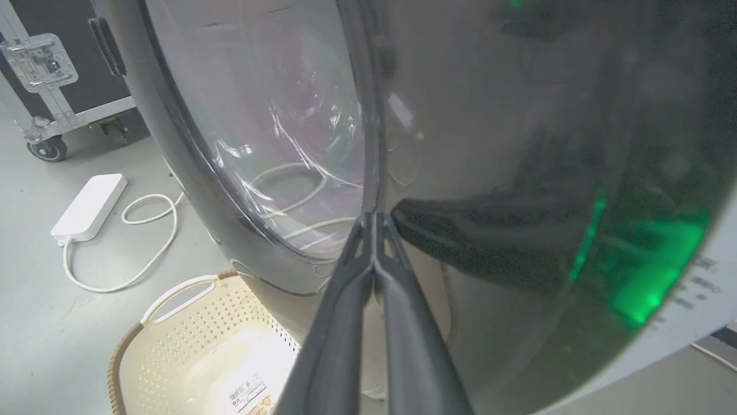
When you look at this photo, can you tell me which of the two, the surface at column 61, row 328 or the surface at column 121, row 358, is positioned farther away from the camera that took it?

the surface at column 61, row 328

